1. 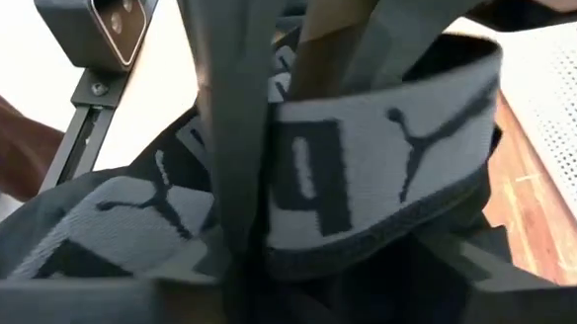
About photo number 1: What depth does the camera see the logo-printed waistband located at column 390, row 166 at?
~65mm
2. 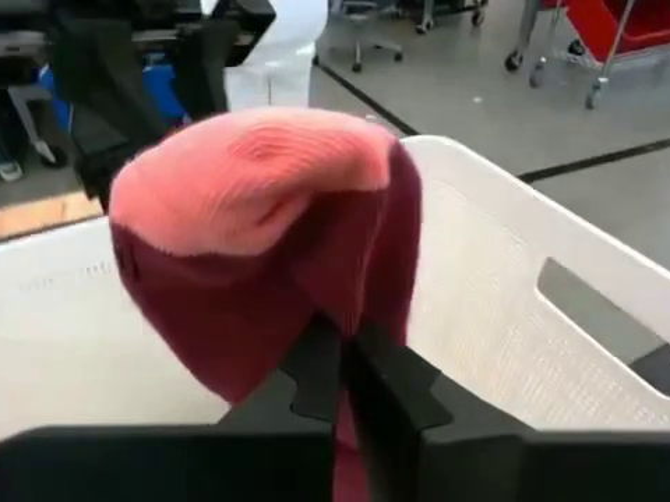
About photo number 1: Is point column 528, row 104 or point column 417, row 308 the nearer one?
point column 417, row 308
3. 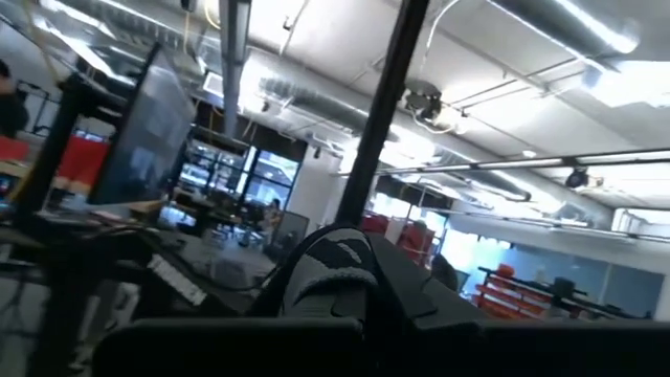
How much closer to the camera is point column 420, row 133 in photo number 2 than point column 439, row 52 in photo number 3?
842mm
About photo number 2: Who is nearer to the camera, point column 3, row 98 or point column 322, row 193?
point column 322, row 193
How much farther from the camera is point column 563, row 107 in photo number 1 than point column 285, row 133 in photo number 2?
99mm
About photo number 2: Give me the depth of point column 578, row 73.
~3017mm
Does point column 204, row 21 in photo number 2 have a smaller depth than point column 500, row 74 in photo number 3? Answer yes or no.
yes
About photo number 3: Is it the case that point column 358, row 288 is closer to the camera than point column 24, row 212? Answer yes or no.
yes
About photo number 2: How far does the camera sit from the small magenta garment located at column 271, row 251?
~96mm
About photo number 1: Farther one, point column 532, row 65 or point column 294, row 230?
point column 532, row 65
